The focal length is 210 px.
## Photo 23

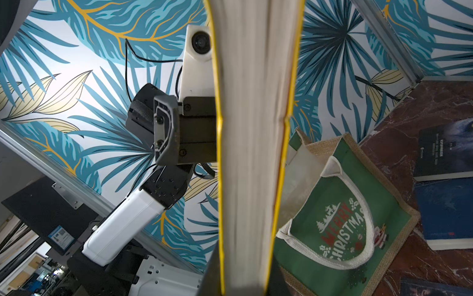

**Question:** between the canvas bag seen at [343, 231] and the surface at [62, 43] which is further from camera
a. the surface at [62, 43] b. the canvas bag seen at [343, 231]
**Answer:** a

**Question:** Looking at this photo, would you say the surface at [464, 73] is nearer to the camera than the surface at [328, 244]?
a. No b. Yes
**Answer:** a

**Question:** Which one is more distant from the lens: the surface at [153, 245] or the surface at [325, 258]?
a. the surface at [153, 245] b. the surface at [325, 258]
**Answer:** a

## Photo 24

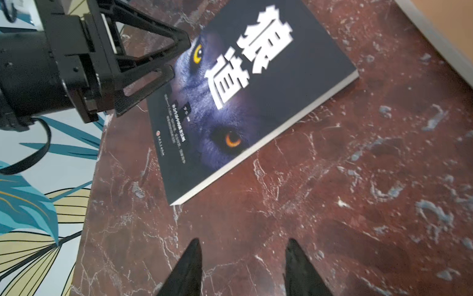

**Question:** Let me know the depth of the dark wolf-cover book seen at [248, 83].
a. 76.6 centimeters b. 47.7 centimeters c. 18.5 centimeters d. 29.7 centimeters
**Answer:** c

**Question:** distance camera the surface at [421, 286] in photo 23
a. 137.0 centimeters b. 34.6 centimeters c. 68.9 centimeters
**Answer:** b

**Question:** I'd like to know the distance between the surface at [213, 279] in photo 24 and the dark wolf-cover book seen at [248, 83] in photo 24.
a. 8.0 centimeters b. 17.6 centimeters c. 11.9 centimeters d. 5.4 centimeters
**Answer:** b

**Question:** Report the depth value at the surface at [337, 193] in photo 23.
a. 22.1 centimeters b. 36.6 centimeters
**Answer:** b

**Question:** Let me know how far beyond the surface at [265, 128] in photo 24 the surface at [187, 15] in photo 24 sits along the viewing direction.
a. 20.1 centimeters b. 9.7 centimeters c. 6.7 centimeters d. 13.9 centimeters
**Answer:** b

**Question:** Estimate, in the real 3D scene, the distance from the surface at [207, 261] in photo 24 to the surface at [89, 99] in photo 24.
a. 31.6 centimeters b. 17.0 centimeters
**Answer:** b

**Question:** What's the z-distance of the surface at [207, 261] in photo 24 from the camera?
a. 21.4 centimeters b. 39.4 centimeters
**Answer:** a

